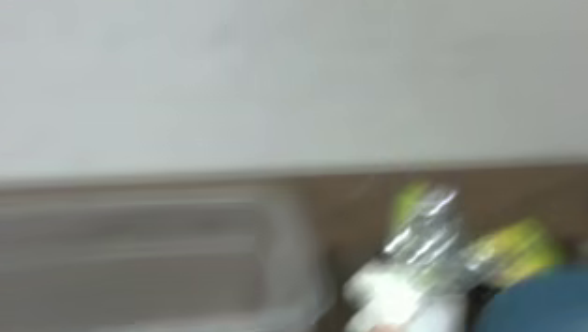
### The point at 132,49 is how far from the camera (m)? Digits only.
0.574

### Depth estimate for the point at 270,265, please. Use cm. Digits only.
36.2

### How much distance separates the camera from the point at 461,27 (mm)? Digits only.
619

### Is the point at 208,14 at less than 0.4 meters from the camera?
no

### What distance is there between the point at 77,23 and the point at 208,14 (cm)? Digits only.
11.1

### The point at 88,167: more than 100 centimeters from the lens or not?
no

